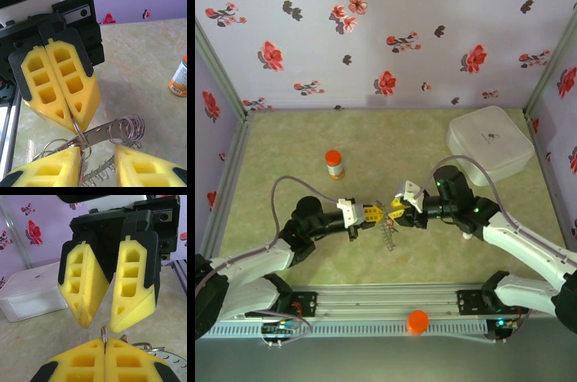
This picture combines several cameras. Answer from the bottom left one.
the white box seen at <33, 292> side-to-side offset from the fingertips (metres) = 0.217 to the left
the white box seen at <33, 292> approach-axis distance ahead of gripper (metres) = 0.322
